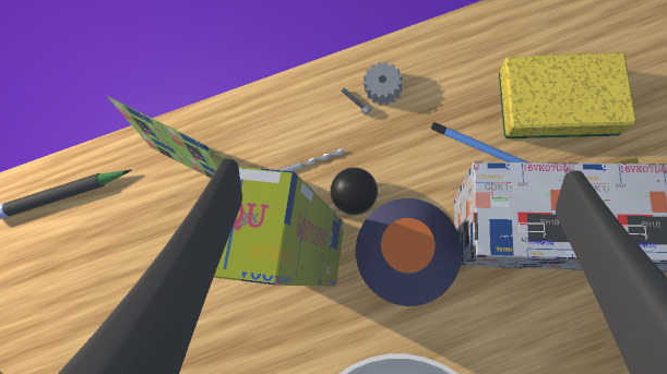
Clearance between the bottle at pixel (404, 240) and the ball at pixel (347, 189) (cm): 1.6 cm
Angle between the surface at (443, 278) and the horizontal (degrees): 53°
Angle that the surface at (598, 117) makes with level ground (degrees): 2°
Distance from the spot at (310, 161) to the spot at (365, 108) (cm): 6.9 cm
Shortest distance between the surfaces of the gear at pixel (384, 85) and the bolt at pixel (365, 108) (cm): 0.5 cm
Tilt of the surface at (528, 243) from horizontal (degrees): 0°
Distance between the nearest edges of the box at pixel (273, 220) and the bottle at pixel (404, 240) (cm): 2.3 cm
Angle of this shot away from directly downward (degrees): 14°
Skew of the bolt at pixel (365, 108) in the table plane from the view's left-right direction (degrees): 44°
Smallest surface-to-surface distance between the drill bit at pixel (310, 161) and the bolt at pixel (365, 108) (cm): 3.7 cm
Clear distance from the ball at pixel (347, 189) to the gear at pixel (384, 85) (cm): 6.6 cm
